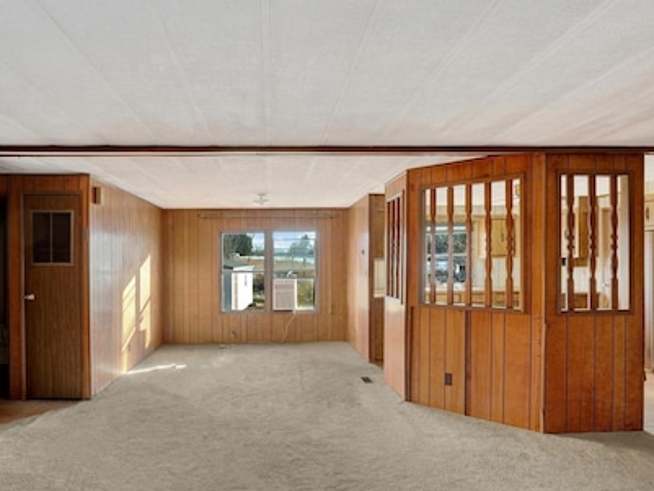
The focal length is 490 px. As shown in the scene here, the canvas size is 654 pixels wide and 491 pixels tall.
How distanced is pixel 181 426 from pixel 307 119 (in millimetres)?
2607

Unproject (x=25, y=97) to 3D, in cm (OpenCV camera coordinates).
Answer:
(-161, -79, 248)

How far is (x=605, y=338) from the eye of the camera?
160 inches

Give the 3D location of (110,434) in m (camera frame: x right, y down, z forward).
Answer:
(-1.71, 1.49, 3.59)

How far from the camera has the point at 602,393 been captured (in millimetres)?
4041

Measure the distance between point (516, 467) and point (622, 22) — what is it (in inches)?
102

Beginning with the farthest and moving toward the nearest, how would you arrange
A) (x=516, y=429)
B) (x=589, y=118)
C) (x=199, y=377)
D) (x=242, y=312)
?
(x=242, y=312), (x=199, y=377), (x=516, y=429), (x=589, y=118)

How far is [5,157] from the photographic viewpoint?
3.73 m

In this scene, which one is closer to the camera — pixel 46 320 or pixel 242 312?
pixel 46 320

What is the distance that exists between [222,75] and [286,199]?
4.76 m

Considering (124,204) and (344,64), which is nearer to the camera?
(344,64)

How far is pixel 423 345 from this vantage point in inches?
183

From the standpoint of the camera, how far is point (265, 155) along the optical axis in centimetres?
385

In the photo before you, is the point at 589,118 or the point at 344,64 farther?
the point at 589,118

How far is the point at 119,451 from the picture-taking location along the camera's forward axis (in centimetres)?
326

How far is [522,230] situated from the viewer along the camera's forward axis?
164 inches

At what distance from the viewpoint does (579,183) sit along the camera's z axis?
609 cm

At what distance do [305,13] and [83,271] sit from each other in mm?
3911

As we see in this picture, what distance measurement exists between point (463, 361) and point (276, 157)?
2418 millimetres

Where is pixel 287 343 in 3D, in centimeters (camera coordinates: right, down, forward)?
(-68, 163, 796)

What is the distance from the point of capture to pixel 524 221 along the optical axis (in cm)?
415

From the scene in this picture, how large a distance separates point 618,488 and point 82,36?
3639 millimetres

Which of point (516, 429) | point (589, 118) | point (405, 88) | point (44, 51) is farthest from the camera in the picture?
point (516, 429)
